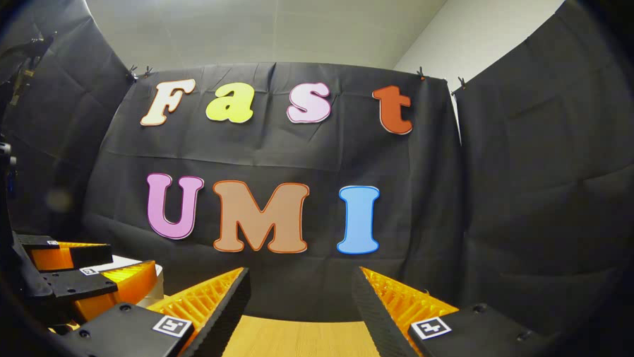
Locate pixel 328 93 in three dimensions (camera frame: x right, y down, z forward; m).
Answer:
(0.058, -0.432, 0.984)

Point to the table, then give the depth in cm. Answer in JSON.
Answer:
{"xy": [313, 355], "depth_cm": 49.6}

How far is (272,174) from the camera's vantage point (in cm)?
82.7

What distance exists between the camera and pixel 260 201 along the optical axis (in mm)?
801

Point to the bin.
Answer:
[158,283]

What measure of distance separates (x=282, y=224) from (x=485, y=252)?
0.822 meters

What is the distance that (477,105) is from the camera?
0.912 metres

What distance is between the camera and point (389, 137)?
92.0 cm

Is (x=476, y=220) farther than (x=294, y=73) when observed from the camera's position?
No

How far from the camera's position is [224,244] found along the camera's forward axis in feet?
2.483

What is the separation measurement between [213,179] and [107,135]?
0.835 metres

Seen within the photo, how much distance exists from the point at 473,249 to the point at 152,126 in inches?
62.78

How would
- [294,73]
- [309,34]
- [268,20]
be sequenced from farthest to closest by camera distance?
[309,34] > [268,20] > [294,73]

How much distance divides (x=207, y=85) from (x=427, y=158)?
43.99 inches

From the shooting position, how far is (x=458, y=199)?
33.66 inches

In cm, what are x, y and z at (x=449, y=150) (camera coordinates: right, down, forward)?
(59.4, -14.4, 91.6)

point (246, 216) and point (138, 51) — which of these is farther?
point (138, 51)

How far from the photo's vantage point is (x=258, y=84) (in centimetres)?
101.1

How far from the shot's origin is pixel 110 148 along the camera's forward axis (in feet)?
2.814
